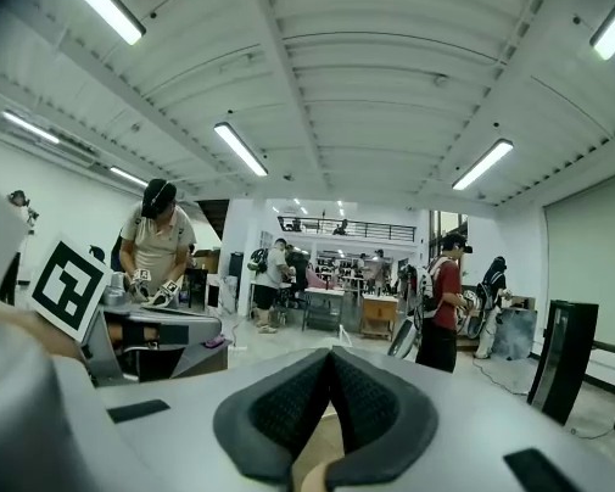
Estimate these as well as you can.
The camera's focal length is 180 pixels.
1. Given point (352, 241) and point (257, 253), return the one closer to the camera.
It's point (257, 253).
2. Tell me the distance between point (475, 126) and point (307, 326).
Approximately 3.95 metres.
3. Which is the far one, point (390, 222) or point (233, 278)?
Farther: point (390, 222)
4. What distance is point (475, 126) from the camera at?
Maybe 1.31 metres.
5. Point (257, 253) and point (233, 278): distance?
1.12 metres or so.
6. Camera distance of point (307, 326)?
About 3.34 metres.
